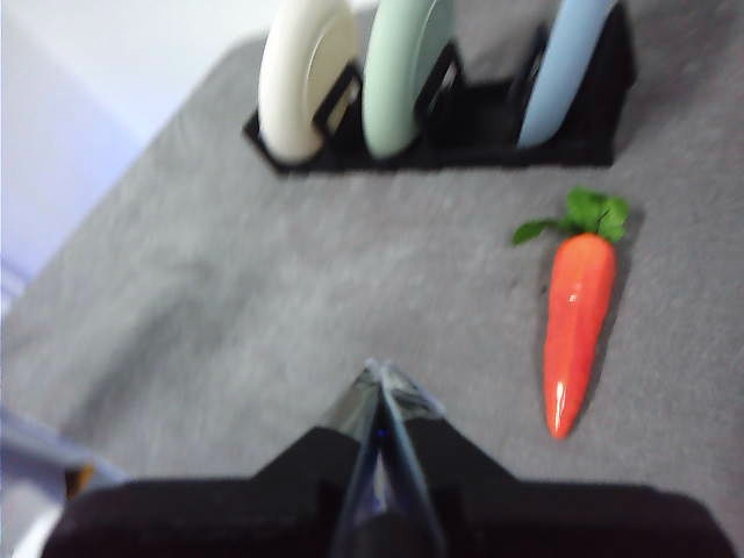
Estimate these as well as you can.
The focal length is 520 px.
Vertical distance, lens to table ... 34 cm
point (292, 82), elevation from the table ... 13 cm
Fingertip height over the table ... 23 cm
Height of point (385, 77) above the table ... 13 cm
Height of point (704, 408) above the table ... 0 cm
